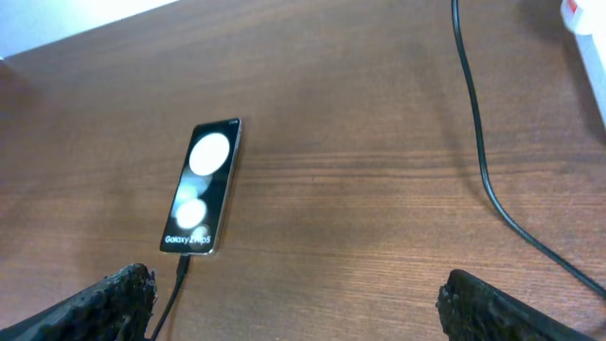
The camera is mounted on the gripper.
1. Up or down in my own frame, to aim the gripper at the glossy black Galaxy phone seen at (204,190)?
Down
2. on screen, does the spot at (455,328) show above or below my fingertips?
Below
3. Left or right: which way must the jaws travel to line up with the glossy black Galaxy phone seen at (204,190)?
Left
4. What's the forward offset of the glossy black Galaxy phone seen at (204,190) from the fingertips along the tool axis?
23.0 cm
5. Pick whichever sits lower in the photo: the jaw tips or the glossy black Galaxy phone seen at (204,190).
The jaw tips
